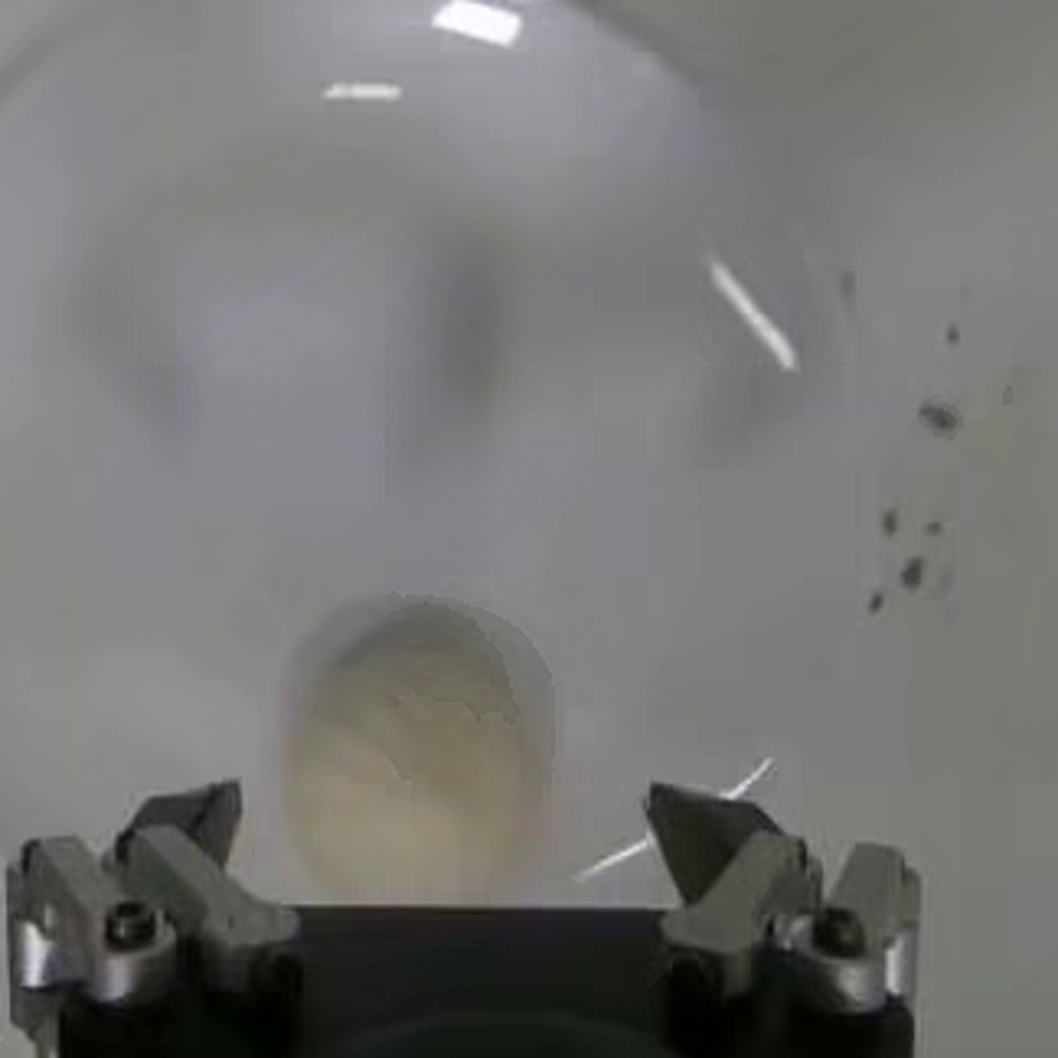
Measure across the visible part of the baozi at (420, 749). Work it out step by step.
Physical size: about 8.5 cm
Opposite edges: (288, 749), (550, 749)
Apparent size = 550 - 288 = 262 px
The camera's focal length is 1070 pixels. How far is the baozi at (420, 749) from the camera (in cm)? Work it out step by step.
Depth = focal length * physical size / apparent size = 1070 * 8.5 / 262 = 34.7 cm
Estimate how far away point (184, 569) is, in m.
0.33
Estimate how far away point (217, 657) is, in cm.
33.4
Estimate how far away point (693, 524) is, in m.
0.36
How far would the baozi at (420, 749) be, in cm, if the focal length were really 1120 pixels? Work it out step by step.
Depth = focal length * physical size / apparent size = 1120 * 8.5 / 262 = 36.3 cm
